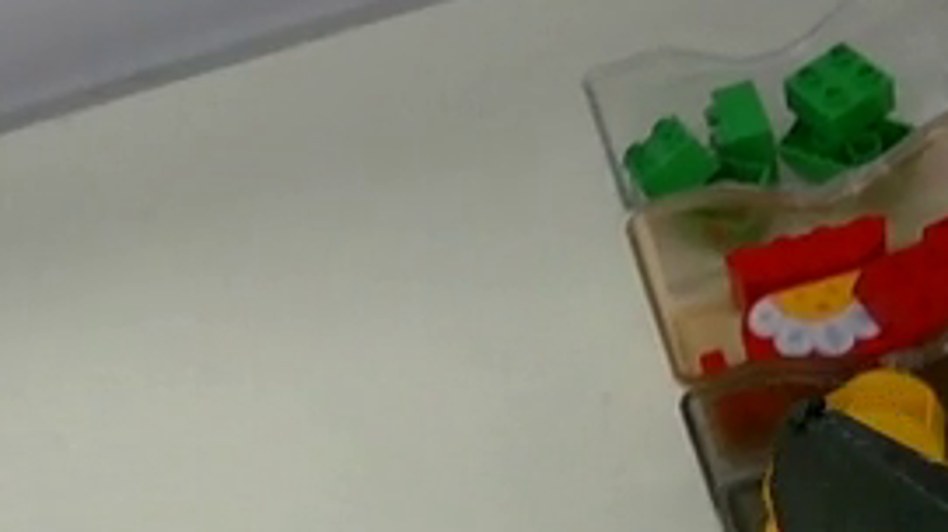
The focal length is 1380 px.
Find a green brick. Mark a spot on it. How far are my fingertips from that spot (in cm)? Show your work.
Where the fingertips would meet: at (351, 436), depth ≈ 14.9 cm
Green brick: at (841, 92), depth ≈ 56.1 cm
Ahead = object depth − fingertip depth = 56.1 − 14.9 = 41.2 cm
Right of the fingertips ≈ 20.0 cm
Down from the fingertips ≈ -8.2 cm
Total distance = √(ahead² + right² + down²) = √(41.2² + 20.0² + (-8.2)²) = 46.5 cm
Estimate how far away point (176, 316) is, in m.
0.663
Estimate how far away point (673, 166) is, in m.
0.572
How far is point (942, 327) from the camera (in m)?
0.482
